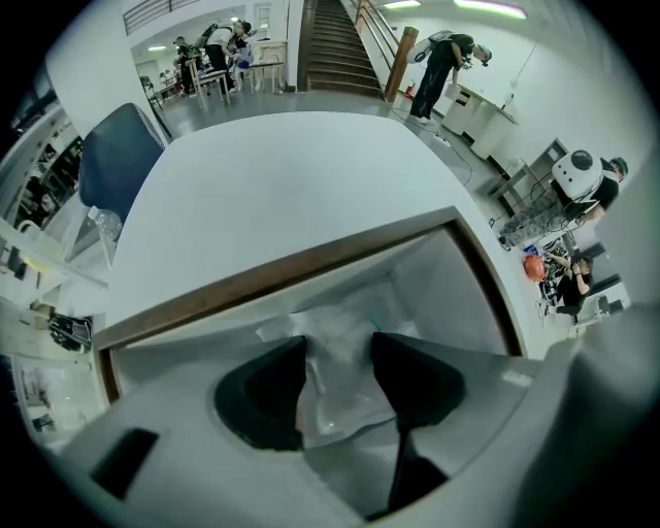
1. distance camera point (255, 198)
6.2 inches
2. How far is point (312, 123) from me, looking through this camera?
9.9 inches
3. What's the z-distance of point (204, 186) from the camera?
6.2 inches
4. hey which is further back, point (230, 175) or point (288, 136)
point (288, 136)
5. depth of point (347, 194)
7.0 inches
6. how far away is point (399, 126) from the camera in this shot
12.3 inches
